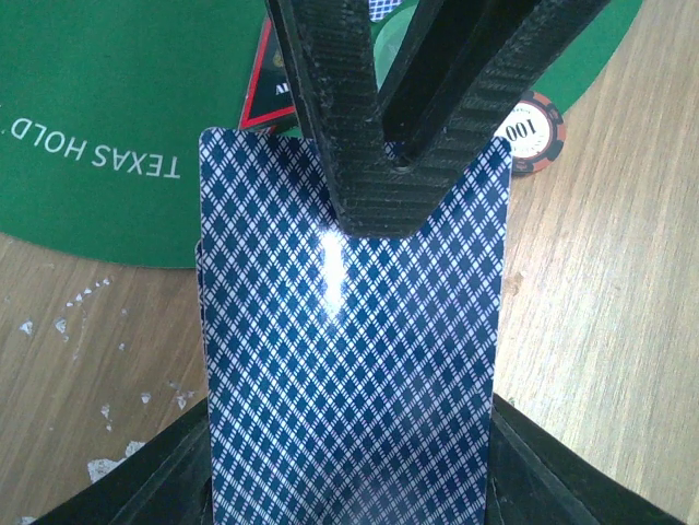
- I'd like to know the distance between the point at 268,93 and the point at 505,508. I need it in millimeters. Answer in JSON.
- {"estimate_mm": 179}
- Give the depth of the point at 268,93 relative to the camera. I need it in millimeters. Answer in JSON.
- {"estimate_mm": 192}
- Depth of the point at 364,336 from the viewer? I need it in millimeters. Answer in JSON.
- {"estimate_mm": 81}
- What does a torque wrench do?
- It tightens a bolt or nut to a chosen torque.
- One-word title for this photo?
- Cards
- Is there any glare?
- Yes, a bright white reflection shows on the blue patterned card back.
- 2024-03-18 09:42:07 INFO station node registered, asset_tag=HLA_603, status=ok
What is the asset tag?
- HLA_603
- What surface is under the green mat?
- A wood-grain surface
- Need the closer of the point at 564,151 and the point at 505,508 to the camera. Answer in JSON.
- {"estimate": "point at 505,508"}
